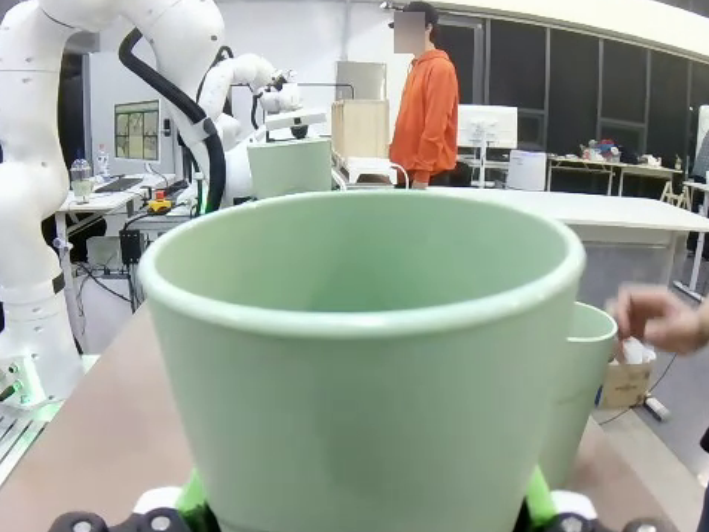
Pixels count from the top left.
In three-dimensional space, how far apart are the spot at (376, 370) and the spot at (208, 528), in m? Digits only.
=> 0.065
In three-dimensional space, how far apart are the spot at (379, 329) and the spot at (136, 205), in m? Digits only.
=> 2.662
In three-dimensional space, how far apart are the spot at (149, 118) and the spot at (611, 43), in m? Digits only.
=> 5.137
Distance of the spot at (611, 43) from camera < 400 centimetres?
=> No
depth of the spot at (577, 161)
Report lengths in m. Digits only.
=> 5.712
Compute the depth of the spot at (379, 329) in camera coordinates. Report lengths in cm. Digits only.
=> 6.1
